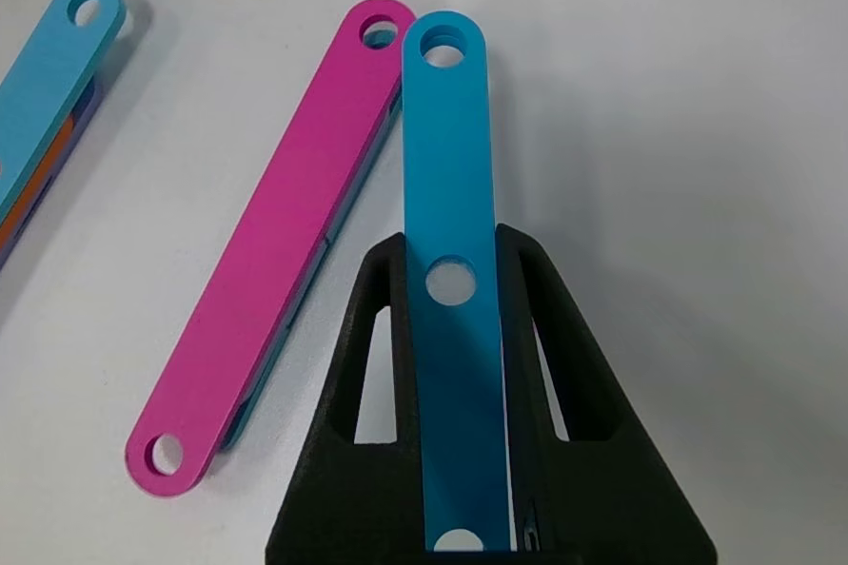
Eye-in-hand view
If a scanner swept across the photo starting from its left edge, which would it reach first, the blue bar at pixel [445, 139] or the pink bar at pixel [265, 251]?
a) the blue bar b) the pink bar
b)
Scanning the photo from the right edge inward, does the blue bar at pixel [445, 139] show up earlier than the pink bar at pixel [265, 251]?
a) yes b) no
a)
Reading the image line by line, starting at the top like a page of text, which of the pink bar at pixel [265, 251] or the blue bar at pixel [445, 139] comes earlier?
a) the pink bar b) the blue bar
b)
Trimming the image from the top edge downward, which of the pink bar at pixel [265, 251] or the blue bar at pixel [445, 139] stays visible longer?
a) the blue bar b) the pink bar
b)
